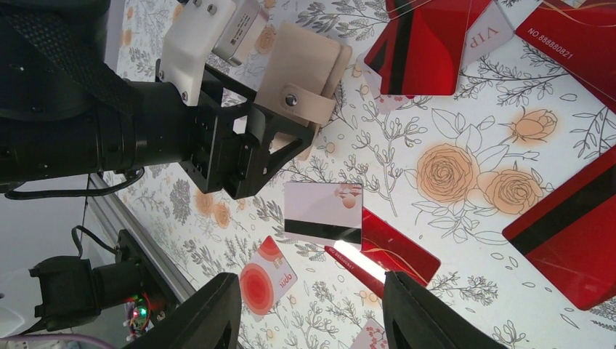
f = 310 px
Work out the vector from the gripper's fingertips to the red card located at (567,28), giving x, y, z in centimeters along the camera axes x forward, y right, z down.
7.0, 13.7, -11.3
